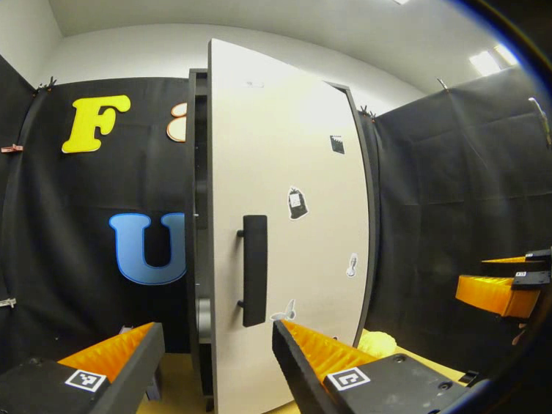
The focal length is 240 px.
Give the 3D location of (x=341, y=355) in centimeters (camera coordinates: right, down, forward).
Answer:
(4.1, 8.6, 9.7)

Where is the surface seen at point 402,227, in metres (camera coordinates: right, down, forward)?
(0.608, 0.100, 0.999)

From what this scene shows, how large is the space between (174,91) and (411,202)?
1.189 m

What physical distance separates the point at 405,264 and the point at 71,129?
61.67 inches

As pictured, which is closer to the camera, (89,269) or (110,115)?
(89,269)

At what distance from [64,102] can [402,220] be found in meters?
1.638

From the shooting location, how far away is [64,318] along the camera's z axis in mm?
537

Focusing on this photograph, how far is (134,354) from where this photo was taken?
81mm

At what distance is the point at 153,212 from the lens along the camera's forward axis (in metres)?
0.748

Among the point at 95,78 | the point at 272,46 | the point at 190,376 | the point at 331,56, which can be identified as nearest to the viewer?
the point at 190,376

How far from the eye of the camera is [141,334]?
0.344ft

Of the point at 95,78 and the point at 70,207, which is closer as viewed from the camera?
the point at 70,207

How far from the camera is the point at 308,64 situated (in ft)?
3.701

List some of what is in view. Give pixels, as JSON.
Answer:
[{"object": "vertical black handle", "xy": [254, 270]}, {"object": "cabinet", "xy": [197, 239]}]

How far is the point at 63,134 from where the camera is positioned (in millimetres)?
601

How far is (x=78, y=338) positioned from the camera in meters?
0.547

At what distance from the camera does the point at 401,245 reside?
0.979 meters

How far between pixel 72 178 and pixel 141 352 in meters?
0.891
